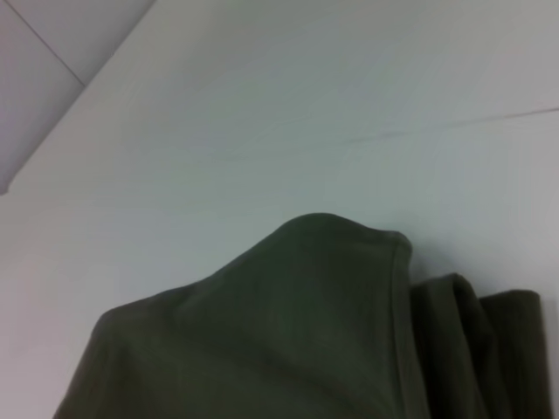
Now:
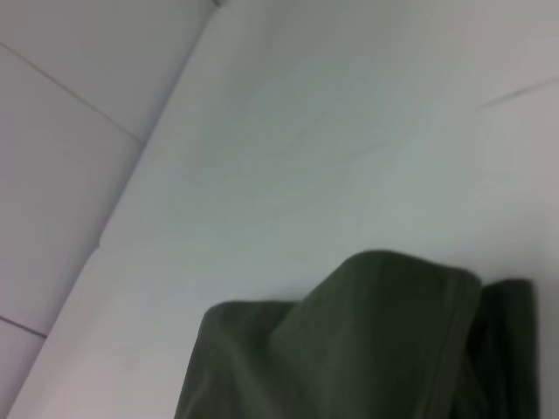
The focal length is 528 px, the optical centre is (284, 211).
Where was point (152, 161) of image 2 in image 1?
[92, 107]
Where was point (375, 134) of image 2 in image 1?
[384, 124]
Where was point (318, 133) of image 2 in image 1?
[310, 111]
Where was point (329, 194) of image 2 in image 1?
[319, 182]
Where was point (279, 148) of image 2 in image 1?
[258, 120]
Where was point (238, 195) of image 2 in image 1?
[197, 164]
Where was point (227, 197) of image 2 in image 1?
[183, 163]
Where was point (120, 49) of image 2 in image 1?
out of view
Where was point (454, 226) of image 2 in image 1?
[490, 250]
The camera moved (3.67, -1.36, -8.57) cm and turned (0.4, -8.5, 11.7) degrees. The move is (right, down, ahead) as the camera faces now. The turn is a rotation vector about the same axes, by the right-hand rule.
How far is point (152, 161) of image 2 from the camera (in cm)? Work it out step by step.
Same point in image 1: (92, 107)
Lens distortion: small
Without the rotation = (92, 107) rotated by (-0.4, 8.5, -11.7) degrees = (161, 147)
Disparity in y = 147 − 161 = -14 px
Pixels from centre = 147 − 211 = -64 px
Depth = (focal length × move down − pixels from centre × move ahead) / disparity = (528 × (-1.36) − (-64) × (-8.57)) / (-14) = (-718.08 − 548.48) / (-14) = -1266.56 / (-14) = 90.5 cm
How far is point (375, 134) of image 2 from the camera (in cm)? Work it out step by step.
Same point in image 1: (384, 124)
Lens distortion: small
Without the rotation = (384, 124) rotated by (-0.4, 8.5, -11.7) degrees = (447, 97)
Disparity in x = 447 − 375 = 72 px
Pixels from centre = 447 − 284 = 163 px
Depth = (focal length × move right − pixels from centre × move ahead) / disparity = (528 × 3.67 − 163 × (-8.57)) / 72 = (1937.76 − (-1396.91)) / 72 = 3334.67 / 72 = 46.3 cm
